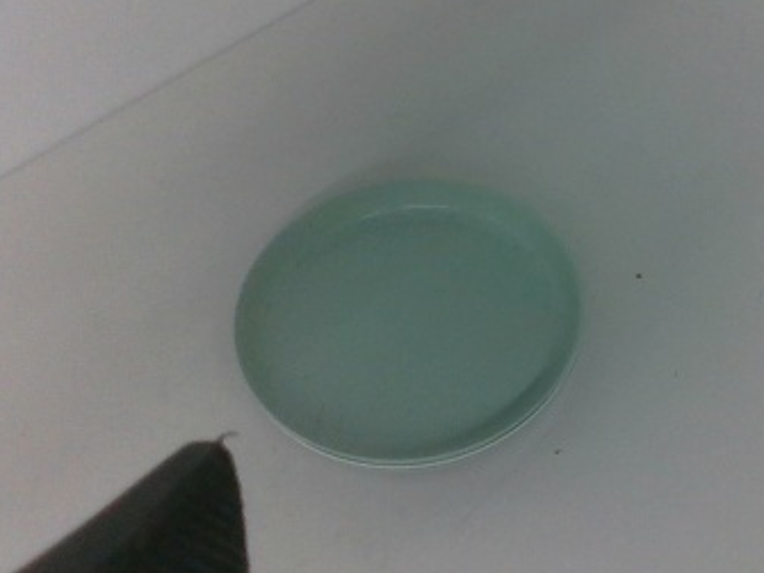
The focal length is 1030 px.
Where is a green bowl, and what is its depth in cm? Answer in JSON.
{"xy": [409, 300], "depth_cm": 60.8}
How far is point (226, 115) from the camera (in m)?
0.716
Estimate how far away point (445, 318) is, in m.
0.599
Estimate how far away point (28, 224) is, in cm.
65.3
